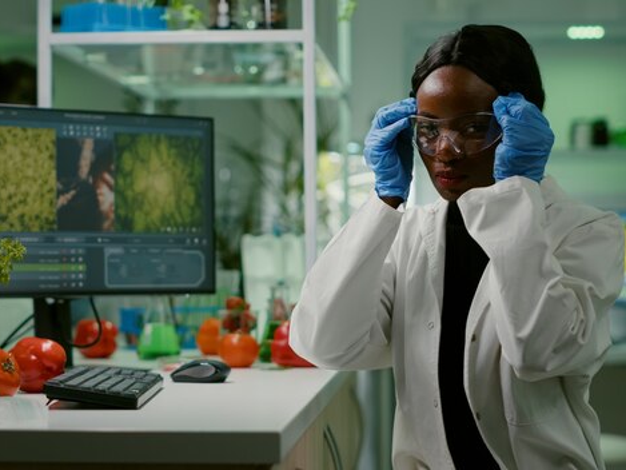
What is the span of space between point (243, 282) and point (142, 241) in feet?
1.77

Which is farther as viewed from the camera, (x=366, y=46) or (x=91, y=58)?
(x=366, y=46)

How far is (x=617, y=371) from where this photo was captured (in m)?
5.09

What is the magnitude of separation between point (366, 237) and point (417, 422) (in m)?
0.33

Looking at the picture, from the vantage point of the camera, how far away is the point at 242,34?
264 centimetres

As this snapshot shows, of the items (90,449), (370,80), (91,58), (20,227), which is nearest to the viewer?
(90,449)

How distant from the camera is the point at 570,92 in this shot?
557 cm

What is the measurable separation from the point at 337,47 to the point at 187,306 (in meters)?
1.15

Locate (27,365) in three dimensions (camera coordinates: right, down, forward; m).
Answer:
(-0.49, 0.22, 1.93)

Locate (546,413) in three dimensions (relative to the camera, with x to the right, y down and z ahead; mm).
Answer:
(366, 279, 1799)

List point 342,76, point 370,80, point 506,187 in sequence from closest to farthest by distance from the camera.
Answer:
point 506,187 → point 342,76 → point 370,80

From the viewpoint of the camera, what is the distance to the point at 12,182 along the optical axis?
2285 millimetres

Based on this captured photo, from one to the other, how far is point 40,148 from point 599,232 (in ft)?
3.73

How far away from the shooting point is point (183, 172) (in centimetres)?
251

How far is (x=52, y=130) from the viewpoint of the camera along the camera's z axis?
2332 mm

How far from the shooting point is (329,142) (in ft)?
13.7

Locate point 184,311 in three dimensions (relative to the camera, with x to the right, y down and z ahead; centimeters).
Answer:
(-32, 19, 287)

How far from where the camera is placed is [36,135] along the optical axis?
2313 millimetres

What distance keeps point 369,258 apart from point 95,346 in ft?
3.23

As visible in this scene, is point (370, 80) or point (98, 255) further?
point (370, 80)

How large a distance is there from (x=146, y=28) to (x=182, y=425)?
1.47 meters

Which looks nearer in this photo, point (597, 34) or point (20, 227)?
point (20, 227)

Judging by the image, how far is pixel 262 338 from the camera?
8.39ft
